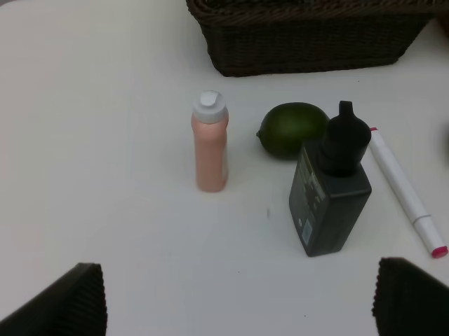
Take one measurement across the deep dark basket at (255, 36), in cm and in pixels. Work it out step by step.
Real size ~ 24.7 cm
Edge pixels: (205, 38), (414, 38)
Apparent size = 414 - 205 = 209 px
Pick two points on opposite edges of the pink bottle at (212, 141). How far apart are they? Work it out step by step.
Real size ~ 2.8 cm
Edge pixels: (194, 141), (226, 141)
Apparent size = 226 - 194 = 32 px
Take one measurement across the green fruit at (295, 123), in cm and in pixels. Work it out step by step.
Real size ~ 6.6 cm
Edge pixels: (267, 150), (314, 106)
Apparent size = sqrt((314 - 267)**2 + (150 - 106)**2) = 64 px
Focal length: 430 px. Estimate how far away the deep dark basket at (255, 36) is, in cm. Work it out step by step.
Depth = focal length * real size / apparent size = 430 * 24.7 / 209 = 50.8 cm
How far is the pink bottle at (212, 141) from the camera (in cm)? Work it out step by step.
Depth = focal length * real size / apparent size = 430 * 2.8 / 32 = 37.6 cm
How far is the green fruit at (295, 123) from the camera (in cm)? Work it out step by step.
Depth = focal length * real size / apparent size = 430 * 6.6 / 64 = 44.3 cm
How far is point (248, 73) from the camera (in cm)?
54.1
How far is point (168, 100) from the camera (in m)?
0.52
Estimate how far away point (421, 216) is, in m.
0.41
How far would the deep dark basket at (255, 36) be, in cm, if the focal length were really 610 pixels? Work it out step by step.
Depth = focal length * real size / apparent size = 610 * 24.7 / 209 = 72.1 cm
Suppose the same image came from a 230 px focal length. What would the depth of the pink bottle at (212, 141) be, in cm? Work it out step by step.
Depth = focal length * real size / apparent size = 230 * 2.8 / 32 = 20.1 cm
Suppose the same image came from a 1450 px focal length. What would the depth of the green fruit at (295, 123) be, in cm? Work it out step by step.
Depth = focal length * real size / apparent size = 1450 * 6.6 / 64 = 149.5 cm
